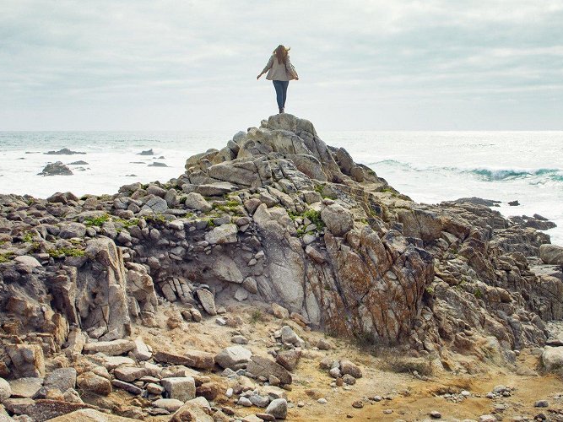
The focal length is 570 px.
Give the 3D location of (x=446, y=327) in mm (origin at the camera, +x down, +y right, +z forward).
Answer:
(2582, 3662, 12654)

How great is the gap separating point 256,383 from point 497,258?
453 inches

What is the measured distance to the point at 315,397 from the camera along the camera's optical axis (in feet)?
29.5

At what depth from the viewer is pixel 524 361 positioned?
43.0 ft

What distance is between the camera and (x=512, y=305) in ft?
51.0

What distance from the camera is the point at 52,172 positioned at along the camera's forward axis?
46.0 metres

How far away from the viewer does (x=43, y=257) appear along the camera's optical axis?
31.0ft

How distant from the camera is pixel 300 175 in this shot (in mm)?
15328

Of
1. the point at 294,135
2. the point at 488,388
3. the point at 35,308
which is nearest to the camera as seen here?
the point at 35,308

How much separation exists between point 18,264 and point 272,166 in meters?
7.76

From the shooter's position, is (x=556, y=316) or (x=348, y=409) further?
(x=556, y=316)

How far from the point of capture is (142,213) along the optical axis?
12174 mm

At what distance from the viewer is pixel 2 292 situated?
339 inches

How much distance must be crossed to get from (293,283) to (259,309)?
969mm

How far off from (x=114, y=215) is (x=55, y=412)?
6139 mm

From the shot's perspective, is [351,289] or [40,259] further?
[351,289]

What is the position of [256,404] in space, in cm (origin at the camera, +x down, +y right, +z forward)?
(282, -37, 827)

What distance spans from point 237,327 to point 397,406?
10.7ft

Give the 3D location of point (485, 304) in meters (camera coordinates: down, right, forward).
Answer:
(2.43, 5.31, 14.79)

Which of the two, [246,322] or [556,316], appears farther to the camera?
[556,316]

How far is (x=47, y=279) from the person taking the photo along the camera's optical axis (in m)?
9.19

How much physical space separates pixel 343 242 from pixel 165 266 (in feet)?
12.7

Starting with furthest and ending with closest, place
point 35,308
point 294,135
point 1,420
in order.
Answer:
point 294,135
point 35,308
point 1,420
